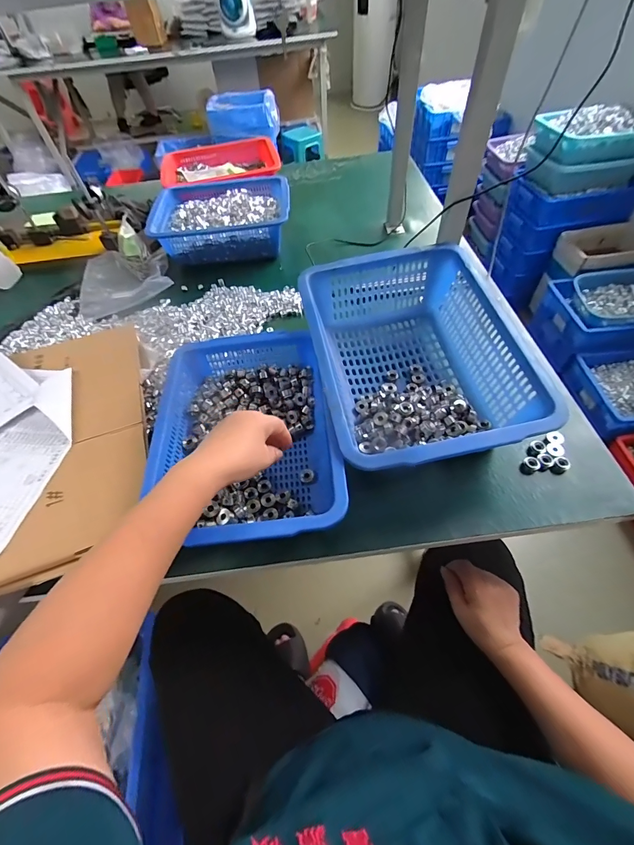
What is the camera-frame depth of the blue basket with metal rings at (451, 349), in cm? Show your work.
Opposite edges: (334, 430), (550, 375)
Actual size parallel to the image plane: about 33.3 cm
Size in pixels = sqrt((550 - 334)^2 + (430 - 375)^2) = 223 px
Focal length: about 350 px
Distance = focal length * actual size / size in pixels = 350 * 33.3 / 223 = 52.3 cm
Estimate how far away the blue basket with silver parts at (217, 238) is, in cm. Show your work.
Opposite edges: (145, 228), (289, 213)
Actual size parallel to the image plane: about 35.0 cm
Size in pixels = sqrt((289 - 145)^2 + (228 - 213)^2) = 145 px
Distance = focal length * actual size / size in pixels = 350 * 35.0 / 145 = 84.5 cm
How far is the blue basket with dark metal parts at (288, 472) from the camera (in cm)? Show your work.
Opposite edges: (245, 335), (245, 542)
Actual size parallel to the image plane: about 28.8 cm
Size in pixels = 542 - 335 = 207 px
Distance = focal length * actual size / size in pixels = 350 * 28.8 / 207 = 48.7 cm
